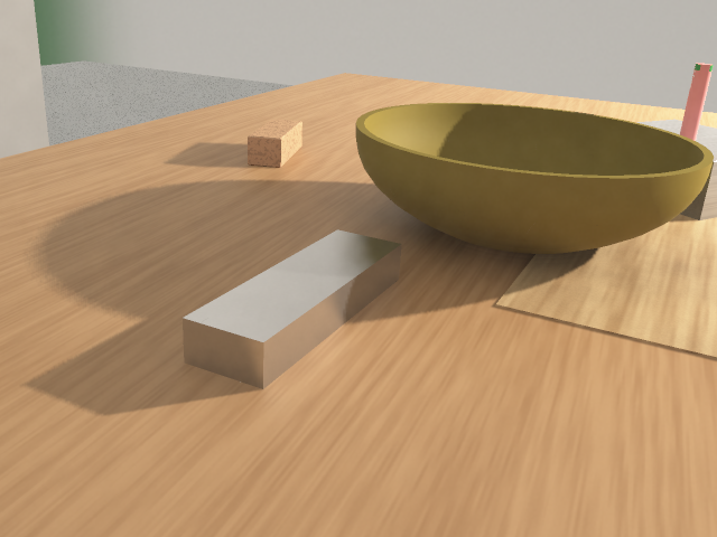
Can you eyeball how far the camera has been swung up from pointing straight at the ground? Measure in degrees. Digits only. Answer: 68
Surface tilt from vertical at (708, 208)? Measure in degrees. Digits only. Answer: 1
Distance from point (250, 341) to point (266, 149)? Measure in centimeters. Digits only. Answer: 27.0
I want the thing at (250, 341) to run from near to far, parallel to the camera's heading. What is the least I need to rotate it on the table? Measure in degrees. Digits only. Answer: 25
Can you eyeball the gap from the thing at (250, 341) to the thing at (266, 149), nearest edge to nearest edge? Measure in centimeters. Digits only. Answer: 16.8
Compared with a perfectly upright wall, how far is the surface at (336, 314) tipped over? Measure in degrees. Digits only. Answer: 0
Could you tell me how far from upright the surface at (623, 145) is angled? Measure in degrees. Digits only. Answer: 17
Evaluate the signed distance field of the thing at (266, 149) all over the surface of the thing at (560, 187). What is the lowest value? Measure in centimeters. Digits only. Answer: 8.1
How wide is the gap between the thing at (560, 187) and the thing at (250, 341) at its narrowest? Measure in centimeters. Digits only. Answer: 2.6
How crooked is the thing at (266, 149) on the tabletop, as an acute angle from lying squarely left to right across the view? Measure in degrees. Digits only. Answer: 82
